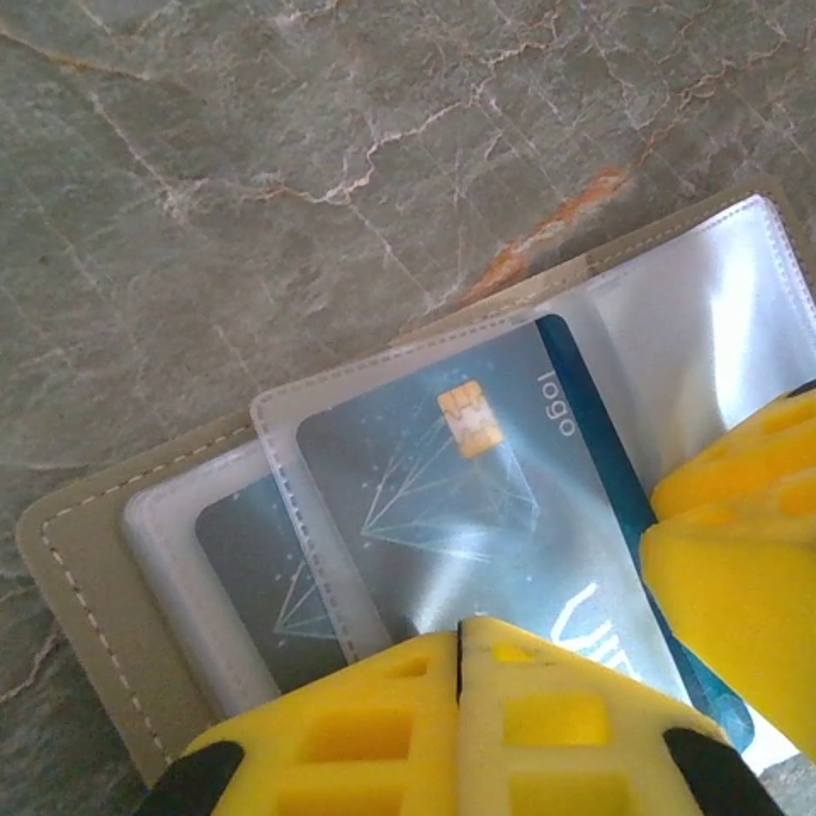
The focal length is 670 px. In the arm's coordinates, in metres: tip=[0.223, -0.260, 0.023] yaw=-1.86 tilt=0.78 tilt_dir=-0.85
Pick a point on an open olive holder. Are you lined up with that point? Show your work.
Open olive holder: pixel (89, 570)
Spot straight below the gripper: (427, 642)
Gap right in the picture ≈ -0.049 m
Gap up in the picture ≈ 0.014 m
Picture right, in the arm's axes = (cos(yaw), sin(yaw)) = (cos(-1.86), sin(-1.86)) = (-0.285, -0.958)
Picture up, in the arm's axes = (-sin(yaw), cos(yaw)) = (0.958, -0.285)
Move = gap right * picture right + gap up * picture up = -0.049 * (-0.285, -0.958) + 0.014 * (0.958, -0.285) = (0.027, 0.043) m
Goal = tip + move = (0.223, -0.260) + (0.027, 0.043) = (0.250, -0.217) m
Length of the move = sqrt(0.027^2 + 0.043^2) = 0.051 m
Lined up (within 0.02 m)? 0.051 >= 0.02, so no
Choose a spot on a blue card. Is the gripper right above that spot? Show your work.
Blue card: pixel (471, 485)
Spot straight below the gripper: (427, 642)
Gap right in the picture ≈ 0.004 m
Gap up in the picture ≈ 0.025 m
Picture right, in the arm's axes = (cos(yaw), sin(yaw)) = (cos(-1.86), sin(-1.86)) = (-0.285, -0.958)
Picture up, in the arm's axes = (-sin(yaw), cos(yaw)) = (0.958, -0.285)
Move = gap right * picture right + gap up * picture up = 0.004 * (-0.285, -0.958) + 0.025 * (0.958, -0.285) = (0.023, -0.011) m
Goal = tip + move = (0.223, -0.260) + (0.023, -0.011) = (0.246, -0.271) m
Length of the move = sqrt(0.023^2 + (-0.011)^2) = 0.025 m
Lined up (within 0.02 m)? 0.025 >= 0.02, so no
